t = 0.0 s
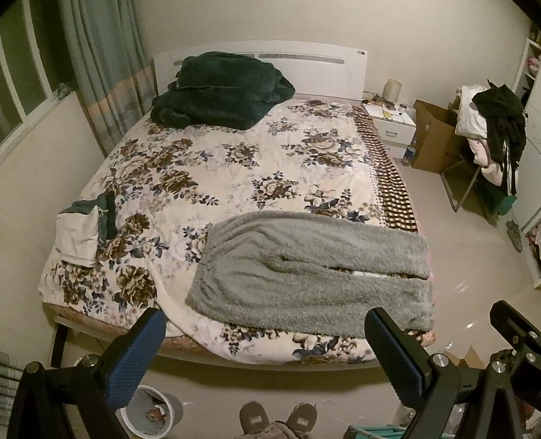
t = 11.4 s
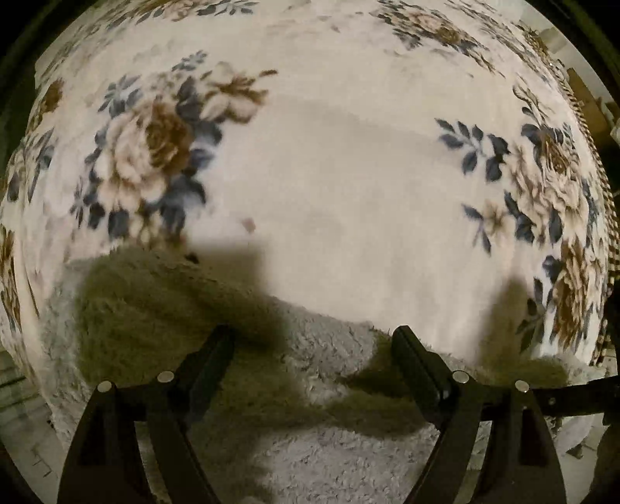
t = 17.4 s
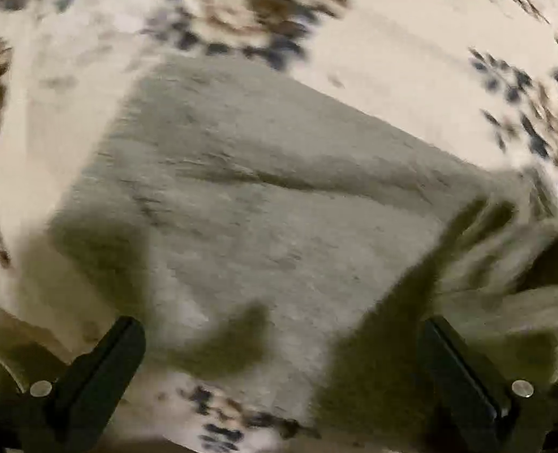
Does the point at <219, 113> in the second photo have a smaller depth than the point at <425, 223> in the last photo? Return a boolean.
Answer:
true
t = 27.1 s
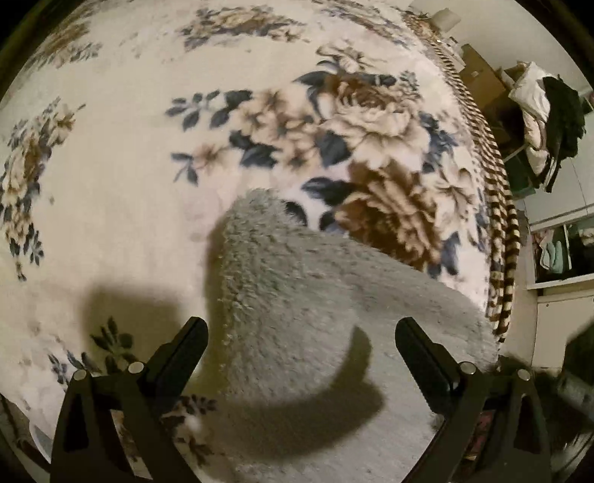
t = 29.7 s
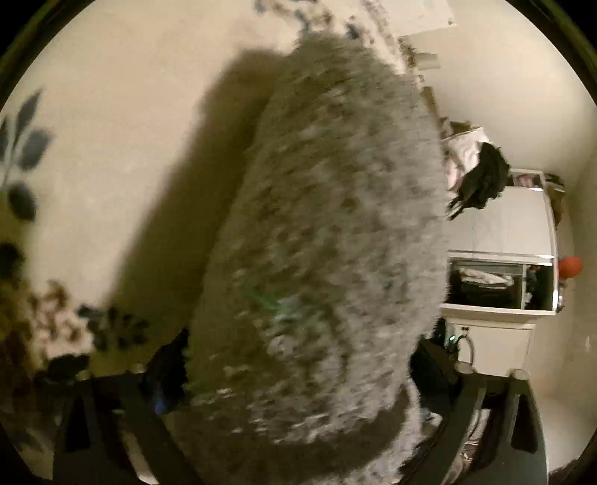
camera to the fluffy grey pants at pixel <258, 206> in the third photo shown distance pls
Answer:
19.1 centimetres
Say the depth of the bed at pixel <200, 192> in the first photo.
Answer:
100.5 centimetres
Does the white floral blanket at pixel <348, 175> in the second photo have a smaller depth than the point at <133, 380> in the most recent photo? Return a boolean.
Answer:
false
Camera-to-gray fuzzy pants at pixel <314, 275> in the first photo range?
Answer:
75.2 centimetres
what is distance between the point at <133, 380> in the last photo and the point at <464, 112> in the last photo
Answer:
247.4 centimetres
